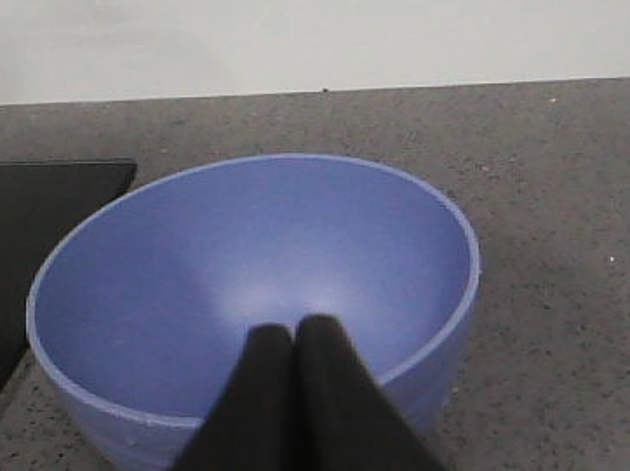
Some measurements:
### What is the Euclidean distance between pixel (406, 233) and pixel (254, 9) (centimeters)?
28.6 cm

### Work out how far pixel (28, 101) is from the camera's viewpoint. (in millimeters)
611 mm

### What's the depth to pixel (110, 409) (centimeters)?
23.4 cm

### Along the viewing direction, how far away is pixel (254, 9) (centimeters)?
56.0 cm

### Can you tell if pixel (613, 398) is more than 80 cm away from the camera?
no

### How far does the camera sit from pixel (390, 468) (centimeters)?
8.0 cm

